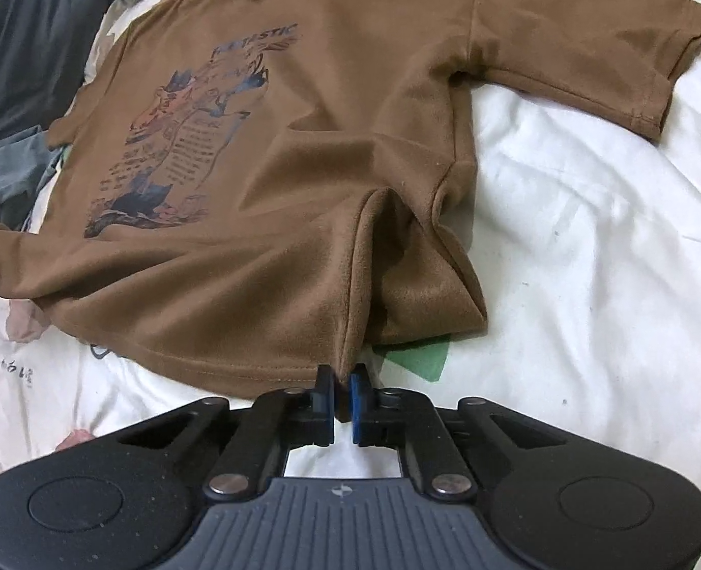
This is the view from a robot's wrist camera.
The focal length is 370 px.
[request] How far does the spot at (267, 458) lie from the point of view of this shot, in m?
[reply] 0.063 m
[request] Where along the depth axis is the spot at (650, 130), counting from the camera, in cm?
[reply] 14.3 cm
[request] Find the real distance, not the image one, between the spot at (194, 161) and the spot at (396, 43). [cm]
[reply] 17.4 cm
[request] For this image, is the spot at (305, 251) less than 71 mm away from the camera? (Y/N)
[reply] N
